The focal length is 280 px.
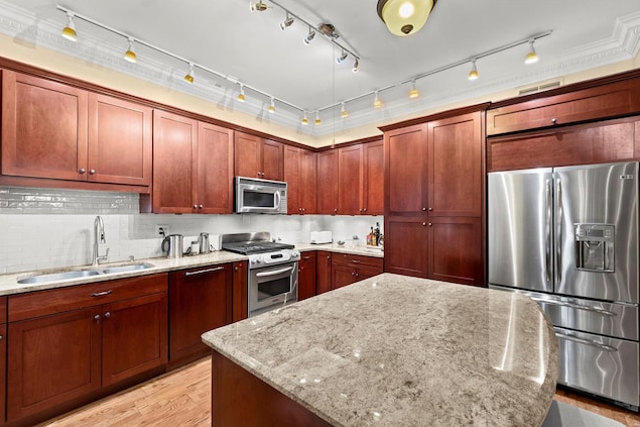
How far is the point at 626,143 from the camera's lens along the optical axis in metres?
2.14

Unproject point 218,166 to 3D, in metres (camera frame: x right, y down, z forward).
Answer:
(-1.17, -0.55, 3.21)

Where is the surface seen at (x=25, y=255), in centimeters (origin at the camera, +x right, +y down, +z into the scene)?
(-237, 34, 224)

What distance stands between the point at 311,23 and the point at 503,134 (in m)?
2.03

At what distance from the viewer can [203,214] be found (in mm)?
3355

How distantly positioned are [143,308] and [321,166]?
301 centimetres

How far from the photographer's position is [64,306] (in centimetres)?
194

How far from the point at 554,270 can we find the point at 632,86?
1.50 metres

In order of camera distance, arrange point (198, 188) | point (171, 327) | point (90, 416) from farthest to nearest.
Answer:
point (198, 188) → point (171, 327) → point (90, 416)

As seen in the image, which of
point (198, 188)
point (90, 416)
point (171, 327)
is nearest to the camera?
point (90, 416)

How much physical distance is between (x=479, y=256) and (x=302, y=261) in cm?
210

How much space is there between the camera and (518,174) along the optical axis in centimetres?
249

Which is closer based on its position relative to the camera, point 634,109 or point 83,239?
point 634,109

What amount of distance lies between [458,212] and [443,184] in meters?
0.32

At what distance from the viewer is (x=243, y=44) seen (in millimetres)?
2553

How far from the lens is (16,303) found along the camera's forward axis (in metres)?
1.78

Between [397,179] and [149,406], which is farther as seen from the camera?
[397,179]

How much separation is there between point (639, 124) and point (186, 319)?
4.03m

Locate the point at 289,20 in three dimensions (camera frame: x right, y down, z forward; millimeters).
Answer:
(-218, -1386, 2001)

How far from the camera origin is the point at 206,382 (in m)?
2.41

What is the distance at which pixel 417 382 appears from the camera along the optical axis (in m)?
0.74

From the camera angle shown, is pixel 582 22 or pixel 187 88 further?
pixel 187 88

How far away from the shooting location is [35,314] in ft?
6.03
